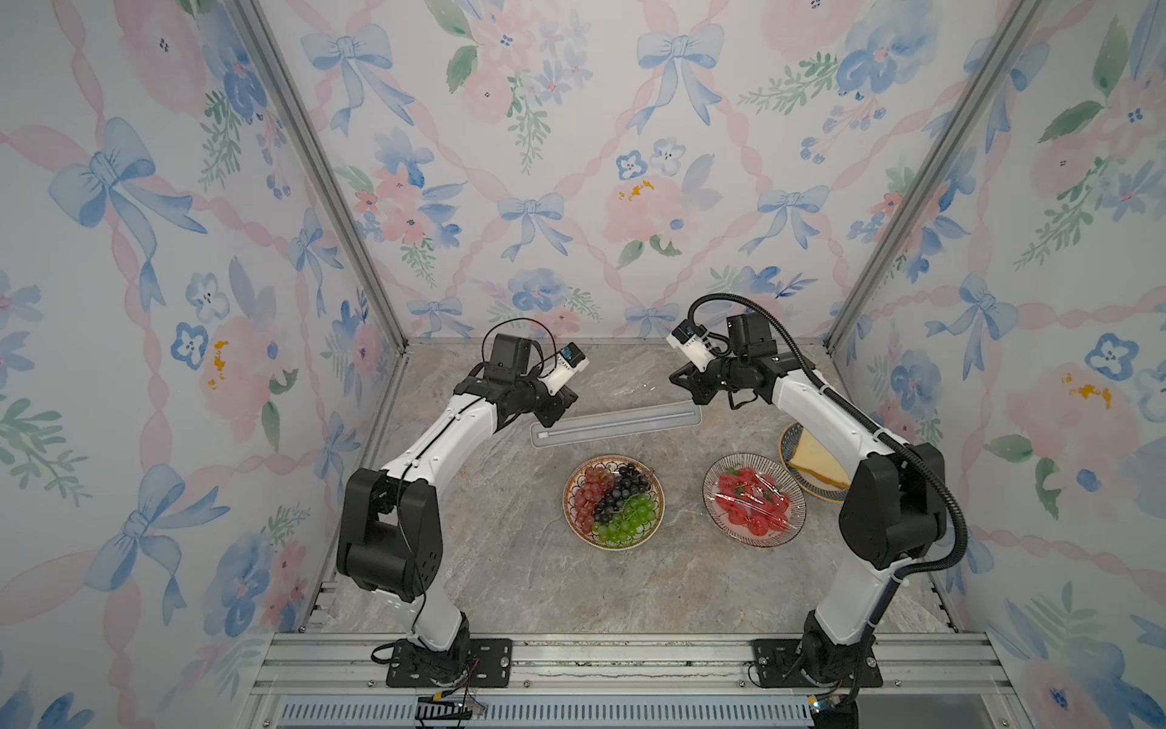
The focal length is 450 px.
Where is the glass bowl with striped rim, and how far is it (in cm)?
(755, 485), 95.4 cm
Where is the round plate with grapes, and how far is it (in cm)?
(609, 497), 90.4 cm
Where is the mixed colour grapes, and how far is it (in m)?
(608, 497), 0.902 m
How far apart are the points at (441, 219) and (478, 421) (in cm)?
60.7
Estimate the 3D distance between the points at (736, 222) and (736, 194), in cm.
6.3
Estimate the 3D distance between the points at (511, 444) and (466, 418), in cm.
45.8
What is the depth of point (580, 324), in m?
1.23
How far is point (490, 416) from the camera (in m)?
0.62
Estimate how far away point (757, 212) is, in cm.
99.0
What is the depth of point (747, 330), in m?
0.72
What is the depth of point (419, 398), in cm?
112.0
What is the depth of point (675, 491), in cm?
96.2
